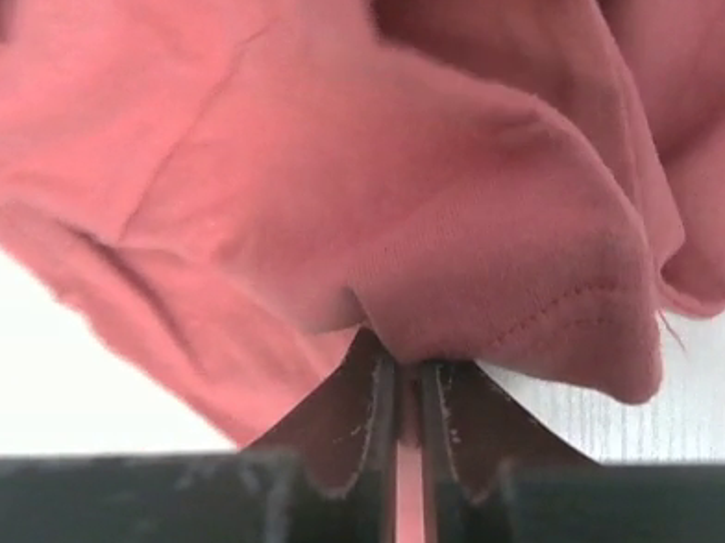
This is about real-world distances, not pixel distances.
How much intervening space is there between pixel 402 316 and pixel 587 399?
8.6cm

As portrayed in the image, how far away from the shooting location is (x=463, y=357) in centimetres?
11.1

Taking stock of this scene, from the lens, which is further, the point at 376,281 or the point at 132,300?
the point at 132,300

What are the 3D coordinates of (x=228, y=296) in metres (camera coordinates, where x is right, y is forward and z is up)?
(-0.034, 0.185, -0.006)

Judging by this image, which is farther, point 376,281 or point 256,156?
point 256,156

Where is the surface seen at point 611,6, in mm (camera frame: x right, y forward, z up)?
(50, 136, 53)

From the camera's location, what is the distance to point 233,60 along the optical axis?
154mm

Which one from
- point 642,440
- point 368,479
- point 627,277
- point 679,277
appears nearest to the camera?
point 368,479

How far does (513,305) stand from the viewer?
0.12 m

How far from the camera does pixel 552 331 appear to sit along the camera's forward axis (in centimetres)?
11.9

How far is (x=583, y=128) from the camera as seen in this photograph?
0.437 feet

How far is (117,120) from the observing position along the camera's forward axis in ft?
0.57

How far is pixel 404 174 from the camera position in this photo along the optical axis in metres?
0.13

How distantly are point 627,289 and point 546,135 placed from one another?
30 millimetres

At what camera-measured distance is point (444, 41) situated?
13.9cm

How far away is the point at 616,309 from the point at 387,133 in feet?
0.17

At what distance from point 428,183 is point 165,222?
7.6 cm

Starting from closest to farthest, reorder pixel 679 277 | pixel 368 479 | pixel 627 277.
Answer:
pixel 368 479 → pixel 627 277 → pixel 679 277

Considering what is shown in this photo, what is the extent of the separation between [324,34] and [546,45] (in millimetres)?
43

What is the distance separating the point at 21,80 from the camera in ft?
0.58

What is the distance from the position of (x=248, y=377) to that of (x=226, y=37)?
0.09 m

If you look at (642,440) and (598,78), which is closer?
(598,78)

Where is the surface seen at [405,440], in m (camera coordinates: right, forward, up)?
(0.007, 0.108, -0.025)
